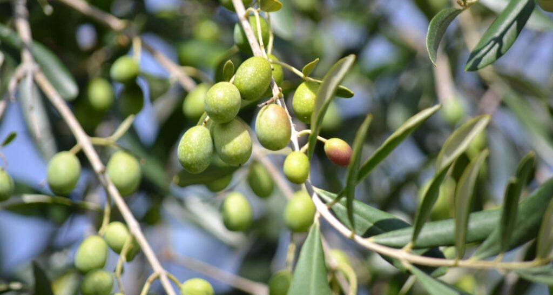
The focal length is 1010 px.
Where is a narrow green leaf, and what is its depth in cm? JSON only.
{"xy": [355, 168], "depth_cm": 40.2}
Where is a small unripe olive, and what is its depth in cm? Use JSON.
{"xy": [196, 149], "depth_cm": 42.8}
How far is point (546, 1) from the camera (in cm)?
43.4
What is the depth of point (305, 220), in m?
0.553
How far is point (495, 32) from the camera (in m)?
0.457
